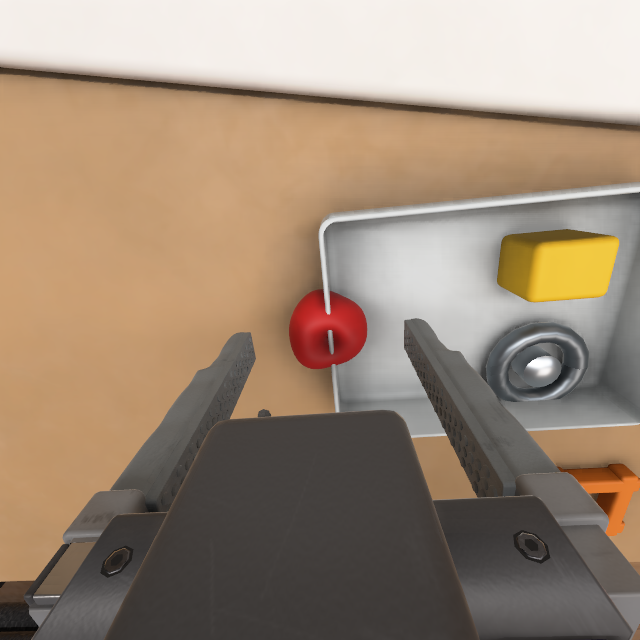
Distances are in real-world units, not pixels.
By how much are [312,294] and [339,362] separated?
4.9cm

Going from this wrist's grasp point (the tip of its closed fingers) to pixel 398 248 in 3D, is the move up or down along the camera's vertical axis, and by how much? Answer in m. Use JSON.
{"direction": "up", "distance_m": 0.062}

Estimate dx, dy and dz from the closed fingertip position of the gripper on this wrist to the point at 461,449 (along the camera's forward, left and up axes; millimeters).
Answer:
(-76, -38, -28)

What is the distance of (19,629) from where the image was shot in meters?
1.15

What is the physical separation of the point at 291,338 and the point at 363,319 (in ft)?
0.16

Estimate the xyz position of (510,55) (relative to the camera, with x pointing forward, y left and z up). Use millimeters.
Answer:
(170, -104, 144)

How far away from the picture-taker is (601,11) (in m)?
0.16

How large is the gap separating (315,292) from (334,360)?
0.154 ft

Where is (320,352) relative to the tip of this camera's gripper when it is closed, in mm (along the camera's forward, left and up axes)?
(35, 4, -11)

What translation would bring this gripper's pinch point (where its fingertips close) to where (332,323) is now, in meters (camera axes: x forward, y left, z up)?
(0.026, -0.004, 0.009)

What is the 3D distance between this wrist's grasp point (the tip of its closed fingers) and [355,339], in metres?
0.04

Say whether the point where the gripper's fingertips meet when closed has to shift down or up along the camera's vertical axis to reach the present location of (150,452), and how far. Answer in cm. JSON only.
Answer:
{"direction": "down", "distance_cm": 2.7}

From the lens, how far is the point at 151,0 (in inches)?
6.51

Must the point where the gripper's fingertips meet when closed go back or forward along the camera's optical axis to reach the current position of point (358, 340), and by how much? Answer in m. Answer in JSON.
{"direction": "forward", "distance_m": 0.032}

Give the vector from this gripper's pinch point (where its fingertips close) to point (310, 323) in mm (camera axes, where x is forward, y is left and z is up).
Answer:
(25, 10, 9)

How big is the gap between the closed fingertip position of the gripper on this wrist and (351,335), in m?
0.03

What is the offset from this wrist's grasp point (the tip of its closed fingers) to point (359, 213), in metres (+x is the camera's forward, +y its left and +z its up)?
(0.011, -0.019, 0.072)

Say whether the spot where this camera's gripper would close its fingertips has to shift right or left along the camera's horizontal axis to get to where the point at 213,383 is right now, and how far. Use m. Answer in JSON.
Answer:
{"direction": "left", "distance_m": 0.046}

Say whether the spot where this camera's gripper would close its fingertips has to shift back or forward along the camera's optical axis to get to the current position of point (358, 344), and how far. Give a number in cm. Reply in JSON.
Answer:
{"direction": "forward", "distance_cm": 3.4}

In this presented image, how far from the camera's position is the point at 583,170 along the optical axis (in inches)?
8.07
